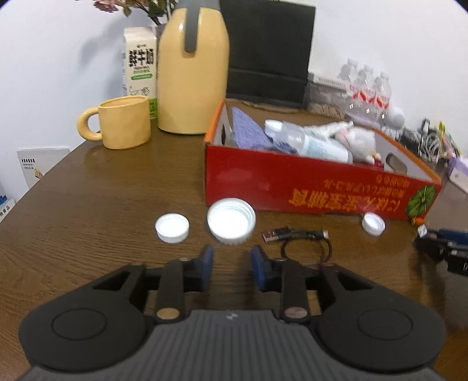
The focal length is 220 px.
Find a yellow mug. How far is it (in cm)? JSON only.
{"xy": [124, 117], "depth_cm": 30.1}
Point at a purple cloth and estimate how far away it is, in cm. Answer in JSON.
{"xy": [251, 137], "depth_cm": 24.9}
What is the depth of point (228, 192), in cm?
21.5
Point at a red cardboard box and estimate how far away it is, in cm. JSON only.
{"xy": [270, 180], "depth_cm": 20.3}
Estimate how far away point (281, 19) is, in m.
0.372
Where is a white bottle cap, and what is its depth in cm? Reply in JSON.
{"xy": [231, 217], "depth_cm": 20.0}
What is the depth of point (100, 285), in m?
0.072
